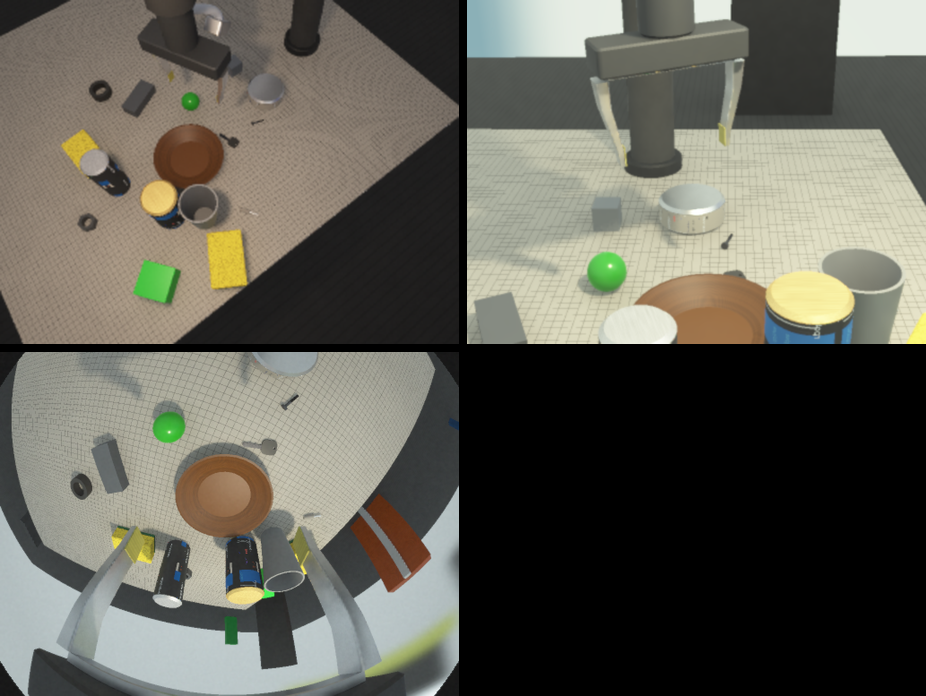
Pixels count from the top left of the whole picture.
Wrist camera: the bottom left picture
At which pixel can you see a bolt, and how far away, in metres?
[290,401], 0.168 metres

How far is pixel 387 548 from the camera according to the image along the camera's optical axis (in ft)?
3.120

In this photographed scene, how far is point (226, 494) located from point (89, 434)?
264 mm

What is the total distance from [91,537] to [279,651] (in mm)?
1639

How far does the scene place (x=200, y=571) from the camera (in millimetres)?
420

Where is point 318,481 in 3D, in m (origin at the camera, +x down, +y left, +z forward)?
(-0.074, -0.153, 0.255)

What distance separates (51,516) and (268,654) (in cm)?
188.1

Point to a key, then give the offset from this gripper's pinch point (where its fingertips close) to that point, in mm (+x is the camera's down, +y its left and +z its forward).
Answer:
(264, 447), offset (-116, -58, 118)

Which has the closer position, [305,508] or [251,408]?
[251,408]

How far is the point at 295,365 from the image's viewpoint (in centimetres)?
11.6

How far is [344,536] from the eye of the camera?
5.287 feet

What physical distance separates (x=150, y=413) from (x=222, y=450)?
119mm

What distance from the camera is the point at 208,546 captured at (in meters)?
0.353

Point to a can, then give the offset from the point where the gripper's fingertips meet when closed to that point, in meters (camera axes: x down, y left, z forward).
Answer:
[243,571], offset (0.071, -0.031, 0.167)

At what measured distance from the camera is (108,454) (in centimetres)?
18.7

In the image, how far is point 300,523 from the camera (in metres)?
0.317

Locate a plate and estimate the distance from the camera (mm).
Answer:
(224, 495), 269 mm

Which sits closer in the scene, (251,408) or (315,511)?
(251,408)

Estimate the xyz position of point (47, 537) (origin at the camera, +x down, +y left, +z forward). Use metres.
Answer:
(0.050, 0.662, 0.337)

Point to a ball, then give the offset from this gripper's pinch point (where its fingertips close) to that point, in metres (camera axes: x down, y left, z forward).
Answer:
(168, 427), offset (-0.118, 0.061, 0.062)

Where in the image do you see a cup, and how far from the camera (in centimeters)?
(279, 562), 24.9 centimeters

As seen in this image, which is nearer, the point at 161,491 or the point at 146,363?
the point at 146,363

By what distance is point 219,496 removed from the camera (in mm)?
269
